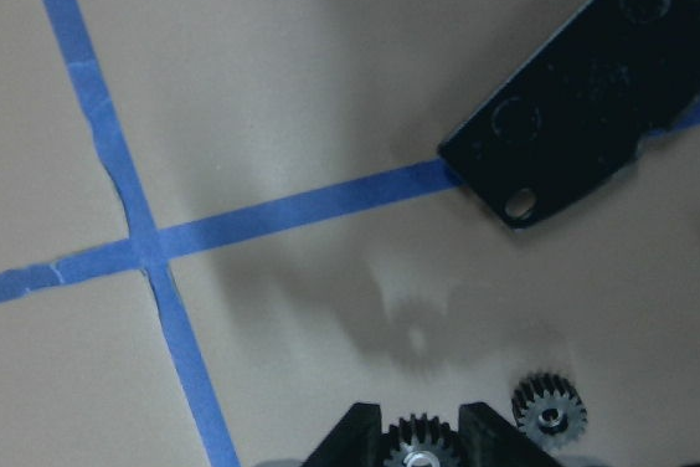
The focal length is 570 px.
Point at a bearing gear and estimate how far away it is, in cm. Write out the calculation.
Location: (550, 412)
Edge pixels: (530, 377), (565, 444)
Apparent span = √((565 - 530)² + (444 - 377)²) = 76 px
Real span ≈ 2.3 cm
Depth = focal length × real span / apparent span = 570 × 2.3 / 76 = 17.2 cm
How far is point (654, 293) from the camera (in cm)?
18.1
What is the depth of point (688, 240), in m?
0.18
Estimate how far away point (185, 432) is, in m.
0.20
